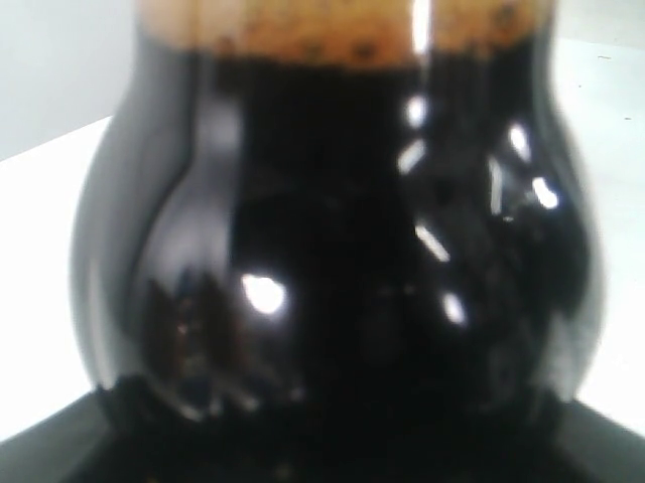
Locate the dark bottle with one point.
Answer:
(343,253)

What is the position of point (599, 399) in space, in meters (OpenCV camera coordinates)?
(0.120, 0.078, 0.217)

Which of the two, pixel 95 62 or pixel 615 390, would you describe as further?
pixel 95 62

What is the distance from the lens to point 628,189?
1.142ft

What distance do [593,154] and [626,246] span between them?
0.378 ft

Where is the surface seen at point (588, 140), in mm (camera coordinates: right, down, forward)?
(217, -64, 407)

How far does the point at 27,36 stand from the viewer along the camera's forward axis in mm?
384

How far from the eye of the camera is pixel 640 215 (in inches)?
12.73

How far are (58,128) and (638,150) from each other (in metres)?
0.470

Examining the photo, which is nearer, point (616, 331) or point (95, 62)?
point (616, 331)

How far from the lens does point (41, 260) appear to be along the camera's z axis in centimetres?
30.3

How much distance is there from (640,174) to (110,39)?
443 mm

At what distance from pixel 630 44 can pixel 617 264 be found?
17.24 inches

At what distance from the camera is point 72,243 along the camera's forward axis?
0.316 meters

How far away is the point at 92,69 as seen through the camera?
0.435m

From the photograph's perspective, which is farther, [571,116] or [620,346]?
[571,116]

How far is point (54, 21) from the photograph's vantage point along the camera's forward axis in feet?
1.303

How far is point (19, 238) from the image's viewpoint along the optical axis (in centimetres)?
31.7
